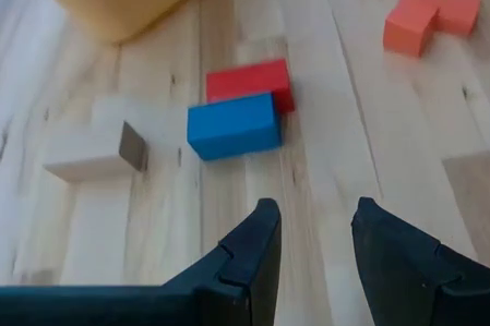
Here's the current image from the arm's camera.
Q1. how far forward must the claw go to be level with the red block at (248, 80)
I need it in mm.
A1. 159

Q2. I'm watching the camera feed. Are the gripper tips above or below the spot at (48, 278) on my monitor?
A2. above

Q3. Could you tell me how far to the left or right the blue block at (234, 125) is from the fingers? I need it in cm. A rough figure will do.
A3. left by 4

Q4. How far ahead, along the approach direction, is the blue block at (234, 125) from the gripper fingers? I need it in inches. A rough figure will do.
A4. 5

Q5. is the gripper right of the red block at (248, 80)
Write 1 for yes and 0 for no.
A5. 1

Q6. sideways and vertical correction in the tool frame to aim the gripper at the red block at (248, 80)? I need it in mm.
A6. left by 35, up by 20

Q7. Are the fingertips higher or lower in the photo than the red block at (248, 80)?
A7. lower

